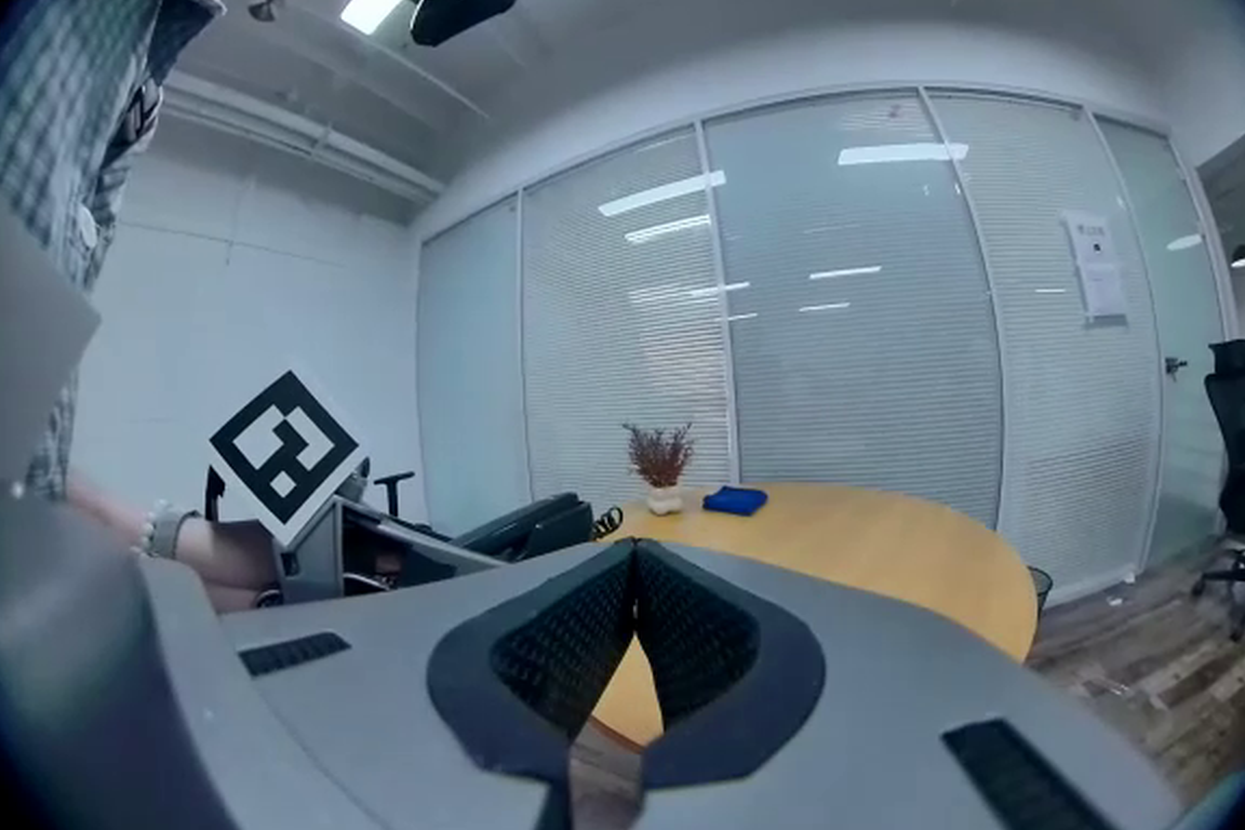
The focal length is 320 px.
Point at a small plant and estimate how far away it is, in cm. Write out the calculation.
Pixel: (662, 454)
Opposite edges: (630, 456), (690, 456)
Apparent size = 690 − 630 = 60 px
Actual size ≈ 16.7 cm
Depth = focal length × actual size / apparent size = 320 × 16.7 / 60 = 89.1 cm
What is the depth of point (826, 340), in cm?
110.0
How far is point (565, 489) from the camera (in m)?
1.56
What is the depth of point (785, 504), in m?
0.85
